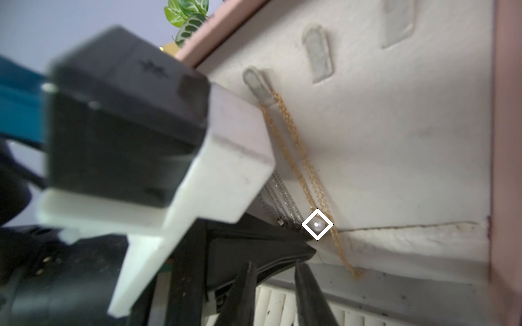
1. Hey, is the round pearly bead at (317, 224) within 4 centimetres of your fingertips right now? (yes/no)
no
